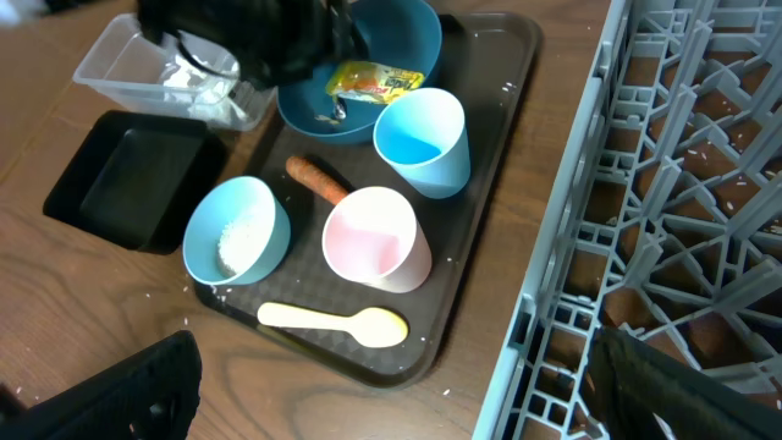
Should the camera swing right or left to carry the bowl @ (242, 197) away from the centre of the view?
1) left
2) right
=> 2)
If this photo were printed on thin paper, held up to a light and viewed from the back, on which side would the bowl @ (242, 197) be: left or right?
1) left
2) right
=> 2)
